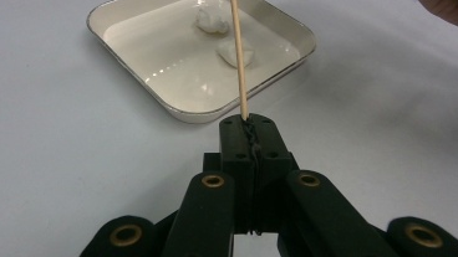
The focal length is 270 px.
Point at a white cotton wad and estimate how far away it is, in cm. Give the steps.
Location: (212, 24)
Edges: (197, 20), (223, 20)
Span in the image = 223 - 197 = 26 px
True span ~ 2.5 cm
Depth = focal length * true span / span in the image = 270 * 2.5 / 26 = 26.0 cm
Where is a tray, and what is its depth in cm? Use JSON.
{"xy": [144, 27], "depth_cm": 24.2}
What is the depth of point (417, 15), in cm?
30.2
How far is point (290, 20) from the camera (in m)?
0.24
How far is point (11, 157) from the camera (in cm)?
16.2
